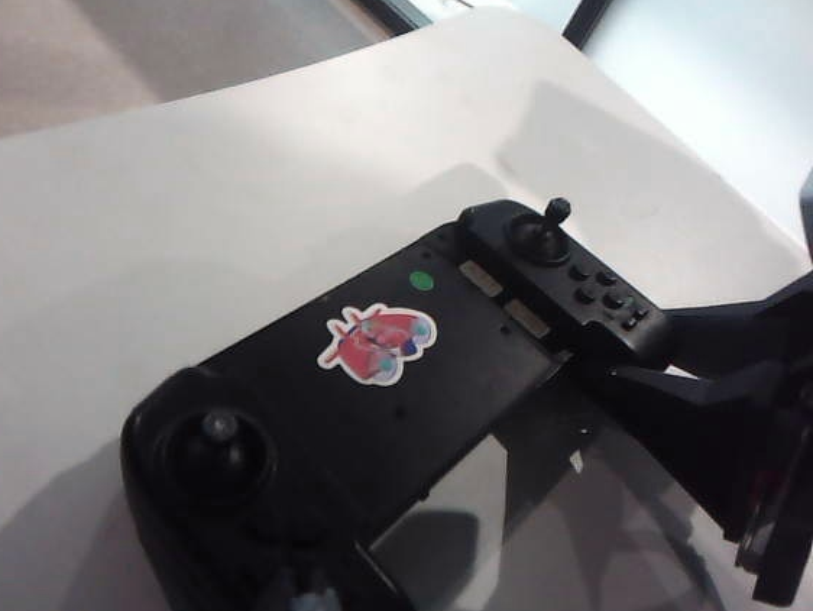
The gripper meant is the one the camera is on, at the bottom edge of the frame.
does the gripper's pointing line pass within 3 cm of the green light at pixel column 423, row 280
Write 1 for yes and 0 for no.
0

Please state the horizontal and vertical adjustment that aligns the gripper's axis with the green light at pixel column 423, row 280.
3.2 cm to the right, then 3.1 cm down.

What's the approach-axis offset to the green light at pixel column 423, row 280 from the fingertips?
17.9 cm.

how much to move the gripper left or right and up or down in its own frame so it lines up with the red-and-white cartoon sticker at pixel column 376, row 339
1.3 cm to the right, then 4.0 cm down.

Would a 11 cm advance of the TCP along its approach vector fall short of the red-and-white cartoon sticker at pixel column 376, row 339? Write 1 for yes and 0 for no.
1

